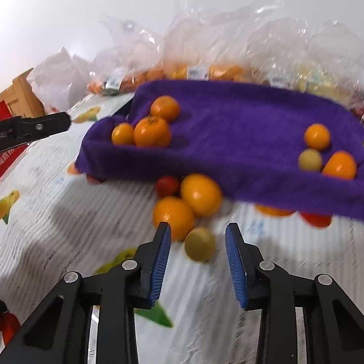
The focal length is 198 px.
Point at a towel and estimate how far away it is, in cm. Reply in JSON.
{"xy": [236, 127], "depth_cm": 26.0}
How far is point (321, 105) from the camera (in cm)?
26.1
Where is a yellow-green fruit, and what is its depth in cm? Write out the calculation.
Location: (199, 243)
Opposite edges: (183, 247), (216, 243)
Apparent size = sqrt((216 - 183)**2 + (247 - 243)**2) = 33 px
Real size ~ 2.4 cm
Depth = focal length * real size / apparent size = 198 * 2.4 / 33 = 14.4 cm
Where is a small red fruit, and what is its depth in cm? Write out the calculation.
Location: (167, 185)
Opposite edges: (154, 188), (179, 183)
Apparent size = sqrt((179 - 154)**2 + (188 - 183)**2) = 25 px
Real size ~ 2.3 cm
Depth = focal length * real size / apparent size = 198 * 2.3 / 25 = 18.2 cm
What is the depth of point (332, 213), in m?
0.154
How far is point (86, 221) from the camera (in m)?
0.174
